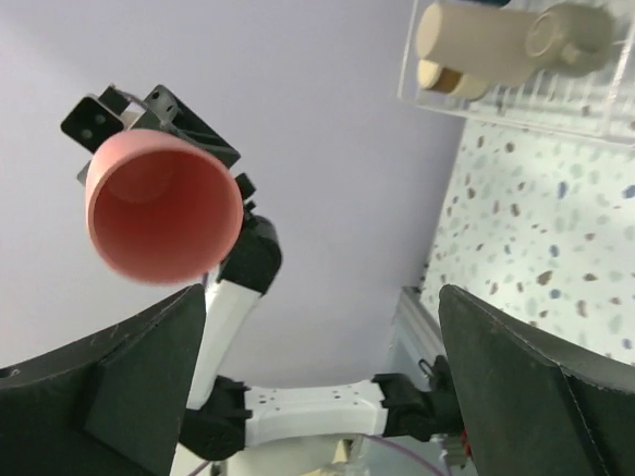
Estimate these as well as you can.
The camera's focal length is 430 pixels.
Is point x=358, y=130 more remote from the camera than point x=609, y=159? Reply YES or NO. YES
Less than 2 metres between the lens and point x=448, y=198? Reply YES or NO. YES
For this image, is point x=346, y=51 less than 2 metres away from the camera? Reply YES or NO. YES
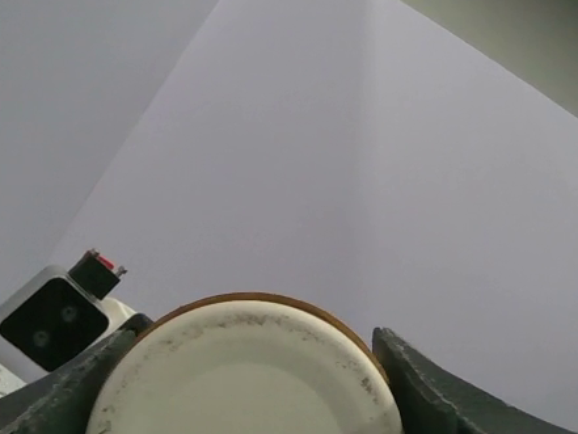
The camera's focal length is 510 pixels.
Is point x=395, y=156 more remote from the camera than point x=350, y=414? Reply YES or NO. YES
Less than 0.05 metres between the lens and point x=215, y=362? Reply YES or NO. NO
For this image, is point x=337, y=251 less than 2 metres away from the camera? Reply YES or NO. YES
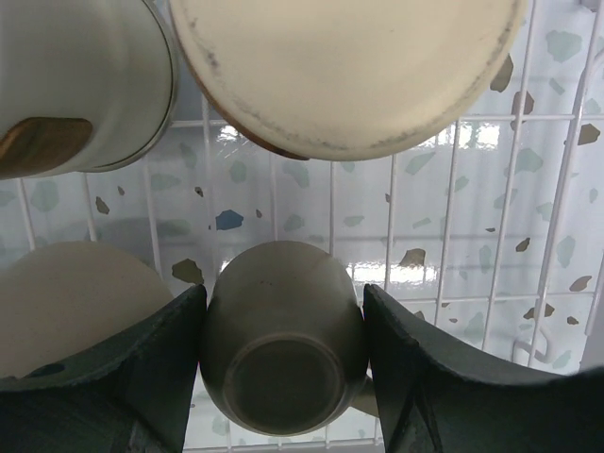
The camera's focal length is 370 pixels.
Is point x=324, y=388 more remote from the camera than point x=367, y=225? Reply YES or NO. NO
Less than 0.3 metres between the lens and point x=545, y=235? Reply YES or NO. YES
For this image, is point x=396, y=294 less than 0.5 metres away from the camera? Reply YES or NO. YES
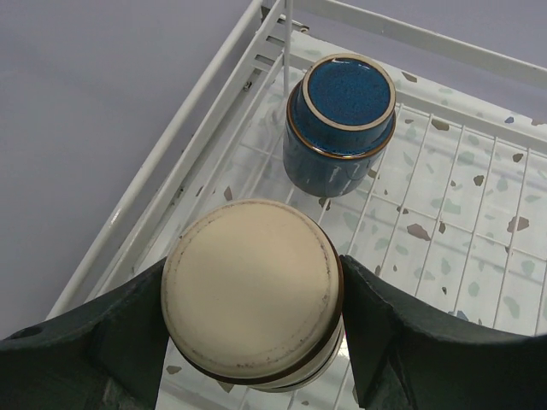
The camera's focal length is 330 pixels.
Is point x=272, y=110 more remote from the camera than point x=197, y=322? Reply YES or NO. YES
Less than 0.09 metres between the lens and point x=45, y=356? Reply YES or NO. YES
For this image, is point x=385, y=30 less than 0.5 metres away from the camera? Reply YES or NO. YES
